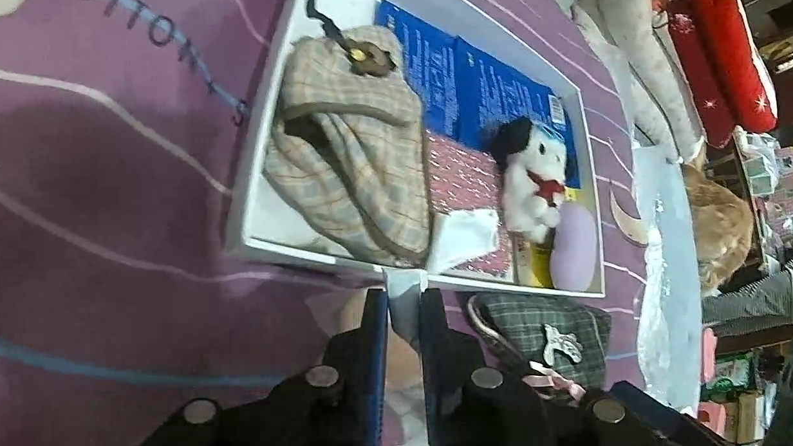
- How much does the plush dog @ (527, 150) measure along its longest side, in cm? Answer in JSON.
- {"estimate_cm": 8.0}
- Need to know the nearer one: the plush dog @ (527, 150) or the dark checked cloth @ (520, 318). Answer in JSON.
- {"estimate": "dark checked cloth"}
